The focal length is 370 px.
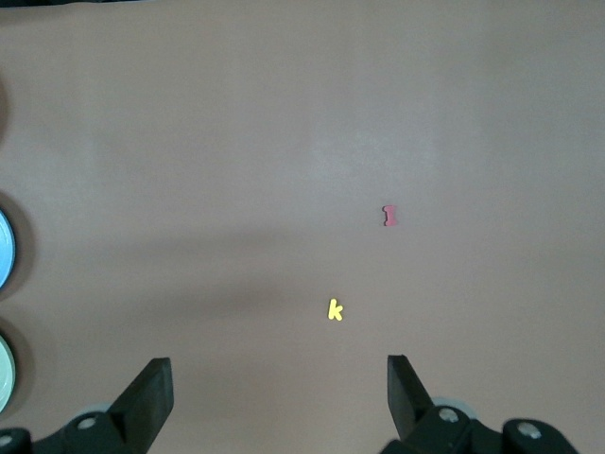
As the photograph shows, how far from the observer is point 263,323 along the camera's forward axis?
0.598m

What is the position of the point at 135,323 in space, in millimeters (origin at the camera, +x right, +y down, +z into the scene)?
(-277, 155, 596)

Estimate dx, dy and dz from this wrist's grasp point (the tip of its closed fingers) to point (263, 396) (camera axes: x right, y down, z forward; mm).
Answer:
(-58, 222, 446)

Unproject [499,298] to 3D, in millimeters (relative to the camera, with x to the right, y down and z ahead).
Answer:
(321, 115, 598)

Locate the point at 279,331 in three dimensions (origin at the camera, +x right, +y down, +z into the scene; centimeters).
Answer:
(-4.1, 16.9, 59.9)

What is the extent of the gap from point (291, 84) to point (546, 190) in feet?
1.442

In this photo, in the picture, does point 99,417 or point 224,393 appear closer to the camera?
point 99,417

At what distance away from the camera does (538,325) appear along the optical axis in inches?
23.73

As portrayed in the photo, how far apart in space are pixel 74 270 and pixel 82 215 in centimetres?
9.1

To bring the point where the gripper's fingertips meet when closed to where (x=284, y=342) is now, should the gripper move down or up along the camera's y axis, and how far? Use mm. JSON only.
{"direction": "down", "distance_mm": 128}

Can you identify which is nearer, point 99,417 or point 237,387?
point 99,417

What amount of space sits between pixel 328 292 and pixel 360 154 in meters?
0.226

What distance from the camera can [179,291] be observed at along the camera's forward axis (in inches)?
23.28

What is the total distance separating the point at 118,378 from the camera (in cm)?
60.4

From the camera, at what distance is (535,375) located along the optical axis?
2.004 ft

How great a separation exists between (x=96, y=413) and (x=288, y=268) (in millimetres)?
485

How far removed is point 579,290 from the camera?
1.961ft

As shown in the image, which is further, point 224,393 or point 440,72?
point 224,393

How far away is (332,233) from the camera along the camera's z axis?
0.585 m

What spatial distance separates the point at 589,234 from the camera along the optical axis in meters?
0.589

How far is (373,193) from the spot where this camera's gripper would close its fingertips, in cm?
44.8

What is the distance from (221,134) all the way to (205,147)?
3.2cm

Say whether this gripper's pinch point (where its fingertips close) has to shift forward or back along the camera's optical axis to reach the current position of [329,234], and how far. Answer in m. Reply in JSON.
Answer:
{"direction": "forward", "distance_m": 0.421}

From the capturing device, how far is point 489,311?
1.968 feet

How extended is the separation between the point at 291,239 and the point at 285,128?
175 mm
